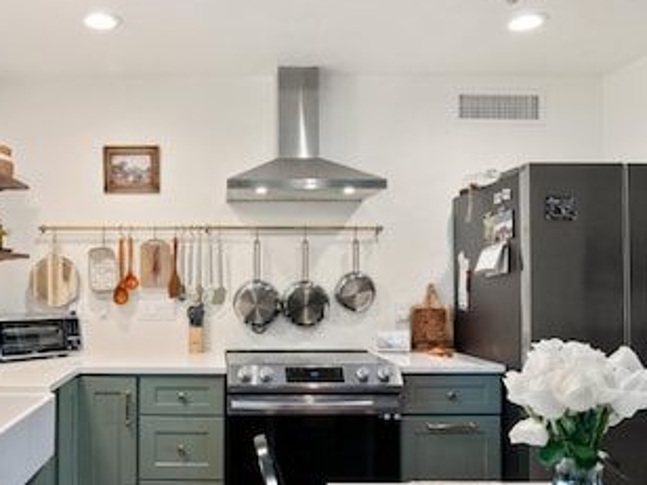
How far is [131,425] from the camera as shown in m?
2.56

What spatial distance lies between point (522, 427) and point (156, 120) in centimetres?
277

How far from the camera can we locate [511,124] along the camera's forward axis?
12.1ft

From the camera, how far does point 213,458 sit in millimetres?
2615

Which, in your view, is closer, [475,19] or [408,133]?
[475,19]

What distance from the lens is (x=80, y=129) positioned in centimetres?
327

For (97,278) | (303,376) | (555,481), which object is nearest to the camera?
(555,481)

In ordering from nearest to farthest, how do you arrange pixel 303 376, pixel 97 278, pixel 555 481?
pixel 555 481, pixel 303 376, pixel 97 278

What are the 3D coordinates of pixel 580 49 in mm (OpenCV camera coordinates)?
(1183, -897, 3366)

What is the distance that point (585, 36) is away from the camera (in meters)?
3.21

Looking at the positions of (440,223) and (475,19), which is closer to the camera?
(475,19)

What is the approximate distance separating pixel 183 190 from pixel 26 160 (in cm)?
88

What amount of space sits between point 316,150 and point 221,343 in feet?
3.74

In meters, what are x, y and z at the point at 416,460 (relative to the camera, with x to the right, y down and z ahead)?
(0.40, 0.97, 2.76)

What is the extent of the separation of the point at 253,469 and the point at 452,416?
3.02 ft

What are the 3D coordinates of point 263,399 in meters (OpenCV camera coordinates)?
(-0.27, 0.69, 2.63)

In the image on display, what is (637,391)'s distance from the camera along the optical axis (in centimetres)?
102

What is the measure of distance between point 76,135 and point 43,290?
34.2 inches

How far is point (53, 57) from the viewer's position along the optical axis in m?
2.99

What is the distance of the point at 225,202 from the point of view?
339 cm

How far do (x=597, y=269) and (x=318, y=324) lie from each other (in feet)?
4.37

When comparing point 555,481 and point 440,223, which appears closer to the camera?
point 555,481

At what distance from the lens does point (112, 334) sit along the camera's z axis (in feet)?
10.5
